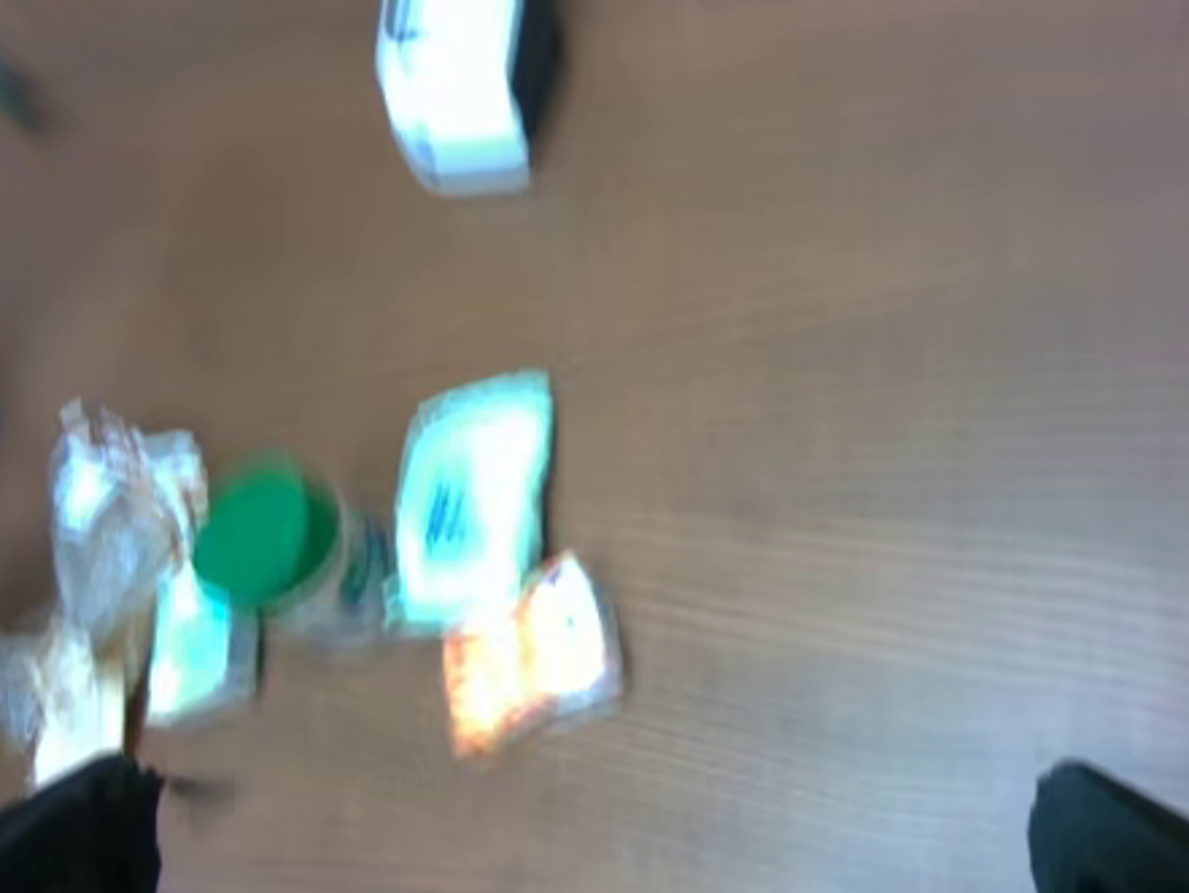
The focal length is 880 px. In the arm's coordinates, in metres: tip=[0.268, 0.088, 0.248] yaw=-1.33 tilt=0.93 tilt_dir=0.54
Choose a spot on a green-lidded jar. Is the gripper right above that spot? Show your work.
Green-lidded jar: at (289, 554)
Going straight down, the gripper lands at: (882, 867)
Error right in the picture ≈ -0.221 m
Error up in the picture ≈ 0.120 m
Picture right, in the arm's axes = (cos(yaw), sin(yaw)) = (cos(-1.33), sin(-1.33)) = (0.238, -0.971)
Picture up, in the arm's axes = (-sin(yaw), cos(yaw)) = (0.971, 0.238)
Move = error right × picture right + error up × picture up = -0.221 × (0.238, -0.971) + 0.120 × (0.971, 0.238) = (0.064, 0.243) m
Target = tip + move = (0.268, 0.088) + (0.064, 0.243) = (0.332, 0.331) m
Distance to move = √(0.064² + 0.243²) = 0.251 m
Lined up (within 0.02 m)? 0.251 ≥ 0.02, so no
